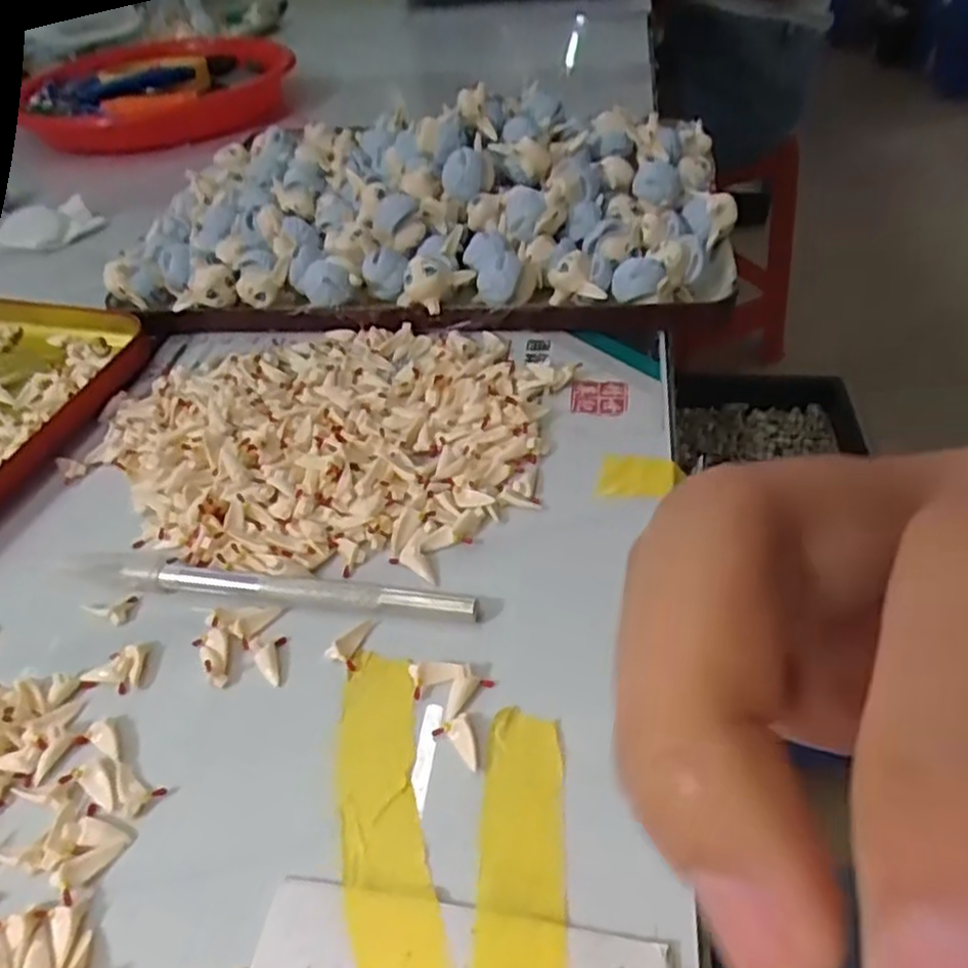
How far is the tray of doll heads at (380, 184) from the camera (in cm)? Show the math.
Edges: (109, 263), (735, 227)
Actual size parallel to the image plane ≈ 33.3 cm
Apparent size = √((735 − 109)² + (263 − 227)²) = 627 px
Focal length ≈ 760 px
Depth = focal length × actual size ÷ apparent size = 760 × 33.3 ÷ 627 = 40.4 cm
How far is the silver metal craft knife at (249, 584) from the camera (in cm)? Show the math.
Edges: (66, 562), (479, 606)
Actual size parallel to the image plane ≈ 13.2 cm
Apparent size = √((479 − 66)² + (606 − 562)²) = 415 px
Depth = focal length × actual size ÷ apparent size = 760 × 13.2 ÷ 415 = 24.2 cm
